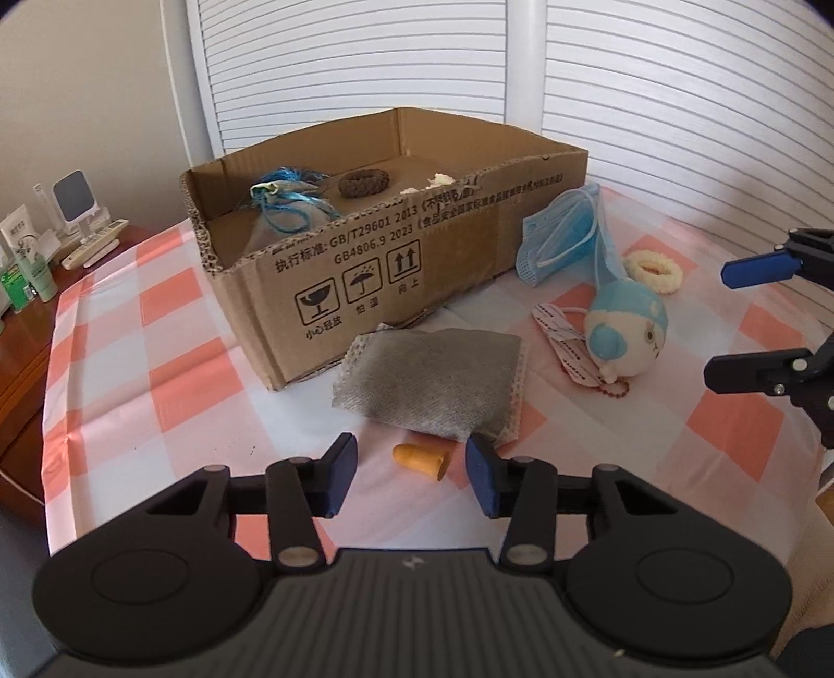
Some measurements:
camera frame is x right, y down, z forward. where is the brown scrunchie, in centimetres?
(-4.2, -14.7, 31.8)

Determine the vector, in centimetres, from the camera's origin to the grey sachet, with components along x right, y down, z forward.
(0.9, 1.7, 17.3)

Give the position of the small orange earplug in the camera frame (x right, y down, z forward), in centimetres.
(0.4, 4.5, 15.7)

Where is the blue-and-white plush toy located with respect to the camera? Answer as x, y, z in centimetres, with axes x right, y down, z forward.
(10.1, -0.8, 16.3)

